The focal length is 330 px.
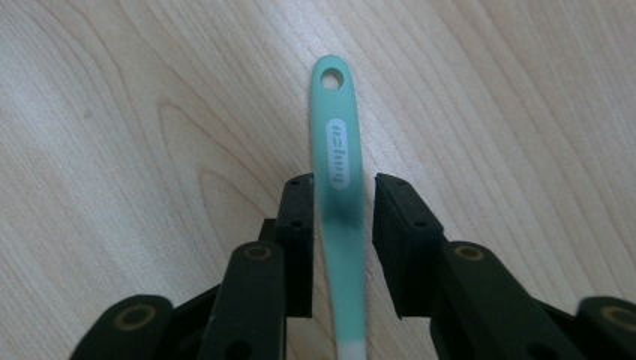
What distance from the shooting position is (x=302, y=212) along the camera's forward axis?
0.259 ft

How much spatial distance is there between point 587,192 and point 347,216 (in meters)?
0.101

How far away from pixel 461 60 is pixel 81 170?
0.474 ft

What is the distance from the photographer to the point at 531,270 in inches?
5.07

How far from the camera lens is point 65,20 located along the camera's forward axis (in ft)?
0.367

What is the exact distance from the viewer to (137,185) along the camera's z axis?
11.8 centimetres

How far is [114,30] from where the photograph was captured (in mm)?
113

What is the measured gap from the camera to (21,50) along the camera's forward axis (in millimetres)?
112

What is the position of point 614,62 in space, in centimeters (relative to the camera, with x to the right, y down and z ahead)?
(11.3, -4.5, 12.3)

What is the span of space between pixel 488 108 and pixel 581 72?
3.8cm

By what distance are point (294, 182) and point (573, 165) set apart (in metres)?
0.111

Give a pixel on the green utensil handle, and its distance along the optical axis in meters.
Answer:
(338,159), 0.096 meters

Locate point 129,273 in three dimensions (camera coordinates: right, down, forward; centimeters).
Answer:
(-7.0, 3.5, 12.1)

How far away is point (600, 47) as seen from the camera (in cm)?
12.2

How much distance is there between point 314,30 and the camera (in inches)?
4.59
